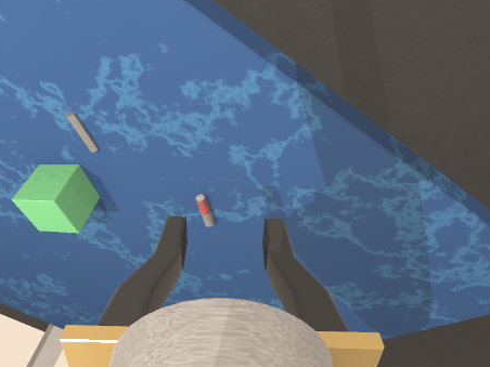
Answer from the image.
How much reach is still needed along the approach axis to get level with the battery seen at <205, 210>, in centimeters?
18.0 cm.

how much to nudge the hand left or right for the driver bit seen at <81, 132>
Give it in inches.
5.6 in to the left.

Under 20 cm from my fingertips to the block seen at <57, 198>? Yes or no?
No.

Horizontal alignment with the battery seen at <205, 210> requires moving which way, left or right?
Left.

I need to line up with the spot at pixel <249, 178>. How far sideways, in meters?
0.021 m to the right.

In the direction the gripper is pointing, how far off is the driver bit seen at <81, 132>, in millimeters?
184 mm.

